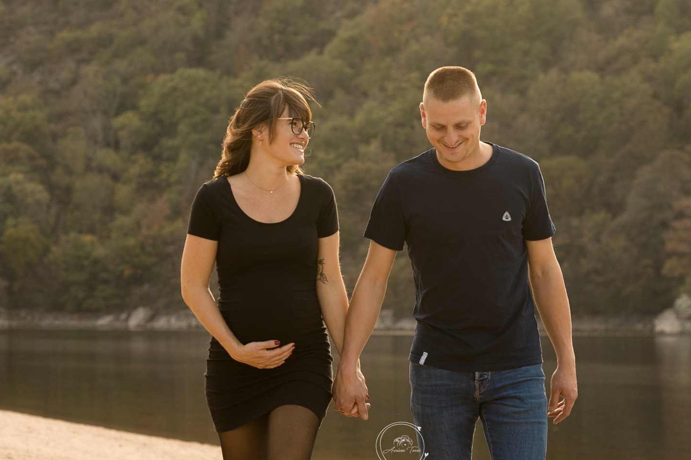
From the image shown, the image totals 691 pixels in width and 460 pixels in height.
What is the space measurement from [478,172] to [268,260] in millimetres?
943

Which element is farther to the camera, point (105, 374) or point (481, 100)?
point (105, 374)

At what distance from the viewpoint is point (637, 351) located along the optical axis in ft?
159

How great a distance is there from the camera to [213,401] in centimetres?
445

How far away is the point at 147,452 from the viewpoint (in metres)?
14.3

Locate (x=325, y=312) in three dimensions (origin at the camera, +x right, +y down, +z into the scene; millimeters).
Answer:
(-88, 357, 4513)

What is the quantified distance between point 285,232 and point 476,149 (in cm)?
87

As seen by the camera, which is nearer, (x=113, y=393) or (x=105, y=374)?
(x=113, y=393)

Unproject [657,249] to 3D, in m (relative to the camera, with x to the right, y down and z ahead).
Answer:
(22.75, 1.39, 75.48)

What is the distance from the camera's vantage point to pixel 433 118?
13.9ft

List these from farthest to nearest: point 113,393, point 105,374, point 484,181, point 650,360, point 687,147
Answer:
1. point 687,147
2. point 650,360
3. point 105,374
4. point 113,393
5. point 484,181

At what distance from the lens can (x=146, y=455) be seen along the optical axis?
542 inches

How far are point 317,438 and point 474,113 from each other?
49.2ft

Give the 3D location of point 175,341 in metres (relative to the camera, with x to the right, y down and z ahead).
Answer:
(-10.19, 6.66, 62.47)

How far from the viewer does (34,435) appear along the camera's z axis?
14.4m

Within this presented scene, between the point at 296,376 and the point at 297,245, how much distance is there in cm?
55

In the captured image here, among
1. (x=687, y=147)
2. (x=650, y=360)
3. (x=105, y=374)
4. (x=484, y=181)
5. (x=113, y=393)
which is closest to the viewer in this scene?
(x=484, y=181)

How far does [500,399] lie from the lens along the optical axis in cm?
418

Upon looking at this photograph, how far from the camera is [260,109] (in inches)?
179

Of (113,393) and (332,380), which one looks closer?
(332,380)

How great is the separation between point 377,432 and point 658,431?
5648mm

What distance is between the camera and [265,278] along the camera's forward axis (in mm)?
4335

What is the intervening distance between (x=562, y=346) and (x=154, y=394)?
23.4 meters
